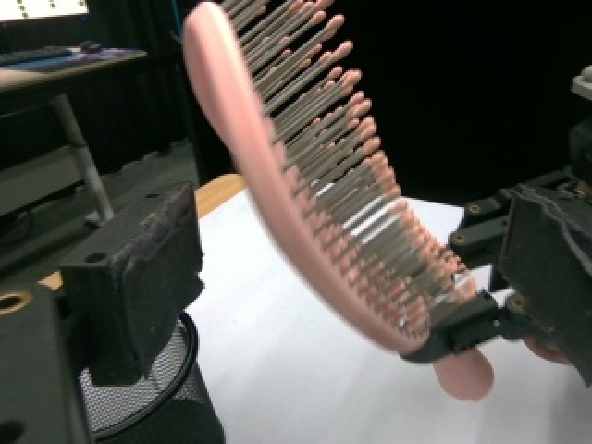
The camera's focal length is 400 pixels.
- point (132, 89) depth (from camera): 212 cm.
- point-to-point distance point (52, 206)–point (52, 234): 28 cm.
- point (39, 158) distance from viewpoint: 155 cm.
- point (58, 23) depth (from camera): 156 cm.
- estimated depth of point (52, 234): 177 cm.
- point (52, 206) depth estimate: 199 cm.
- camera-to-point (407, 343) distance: 11 cm.
